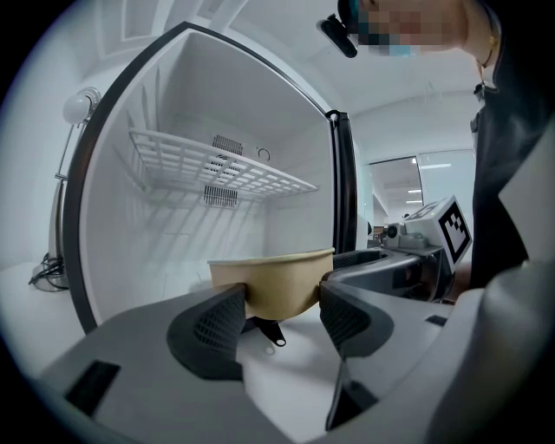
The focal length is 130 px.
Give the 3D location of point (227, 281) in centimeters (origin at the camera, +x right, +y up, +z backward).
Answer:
(-4.4, -5.1, -10.1)

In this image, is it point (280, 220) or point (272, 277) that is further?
point (280, 220)

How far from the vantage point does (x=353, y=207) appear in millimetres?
280

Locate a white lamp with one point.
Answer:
(81, 104)

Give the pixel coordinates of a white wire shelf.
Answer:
(217, 169)

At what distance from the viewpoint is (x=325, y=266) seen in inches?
3.97

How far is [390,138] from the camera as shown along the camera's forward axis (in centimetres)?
172.8

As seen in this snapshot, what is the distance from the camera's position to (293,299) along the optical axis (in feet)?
0.27

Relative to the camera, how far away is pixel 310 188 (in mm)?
309

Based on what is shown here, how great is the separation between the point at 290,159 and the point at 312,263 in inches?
14.53

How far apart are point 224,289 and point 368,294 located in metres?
0.09

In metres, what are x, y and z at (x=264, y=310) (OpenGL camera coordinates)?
(-0.011, -0.065, -0.084)

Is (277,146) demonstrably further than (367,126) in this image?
No

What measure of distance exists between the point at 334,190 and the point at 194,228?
0.35 metres

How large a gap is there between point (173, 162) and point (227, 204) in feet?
0.59

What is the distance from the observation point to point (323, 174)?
306 mm

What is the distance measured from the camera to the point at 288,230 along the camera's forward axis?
14.87 inches

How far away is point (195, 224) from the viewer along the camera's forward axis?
0.28m

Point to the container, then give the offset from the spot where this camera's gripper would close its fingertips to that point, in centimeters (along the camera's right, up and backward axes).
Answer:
(272, 282), offset (-1.3, 1.3, 2.7)

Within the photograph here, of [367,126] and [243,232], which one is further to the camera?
[367,126]
